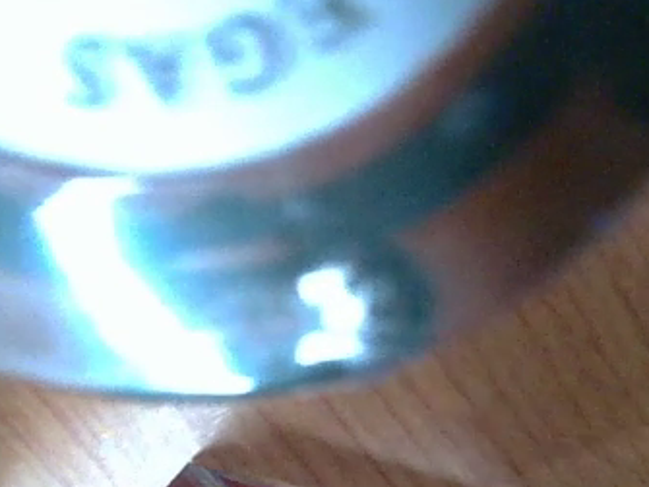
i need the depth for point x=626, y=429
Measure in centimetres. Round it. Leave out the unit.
9

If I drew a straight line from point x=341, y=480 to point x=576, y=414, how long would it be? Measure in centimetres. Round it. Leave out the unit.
3

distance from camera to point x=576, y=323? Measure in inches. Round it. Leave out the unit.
3

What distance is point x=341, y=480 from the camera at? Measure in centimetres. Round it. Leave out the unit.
10

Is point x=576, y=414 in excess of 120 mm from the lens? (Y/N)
N

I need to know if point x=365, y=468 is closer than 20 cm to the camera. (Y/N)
Y

